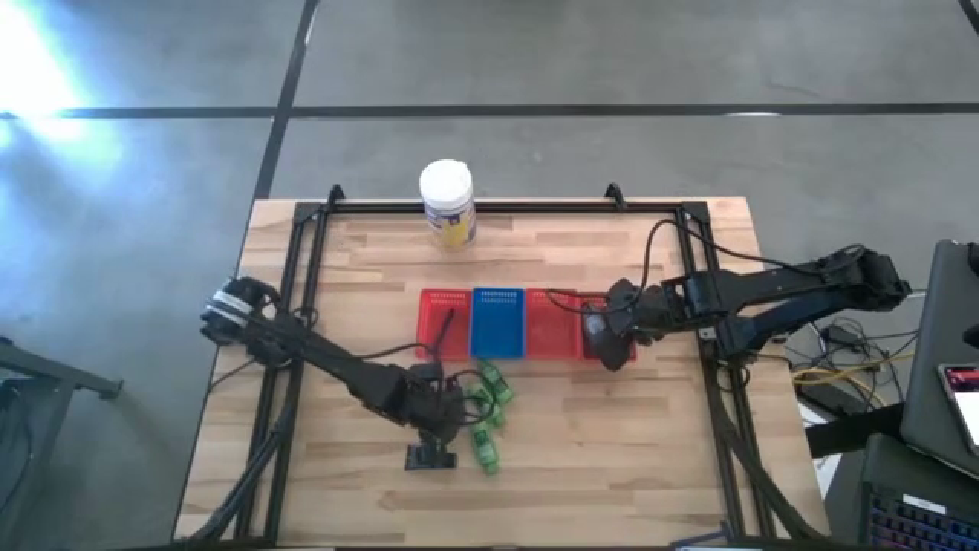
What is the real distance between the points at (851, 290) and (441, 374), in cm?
67.6
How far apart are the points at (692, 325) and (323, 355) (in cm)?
53.5
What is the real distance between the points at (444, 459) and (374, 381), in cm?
22.2
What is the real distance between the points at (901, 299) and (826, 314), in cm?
10.0
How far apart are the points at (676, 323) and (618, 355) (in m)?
0.134
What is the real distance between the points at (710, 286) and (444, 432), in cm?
46.0
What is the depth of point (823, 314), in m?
0.776
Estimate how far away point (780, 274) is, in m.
0.687
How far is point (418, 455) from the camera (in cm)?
87.2
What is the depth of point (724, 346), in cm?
91.8
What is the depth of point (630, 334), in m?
0.843
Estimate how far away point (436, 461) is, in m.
0.856
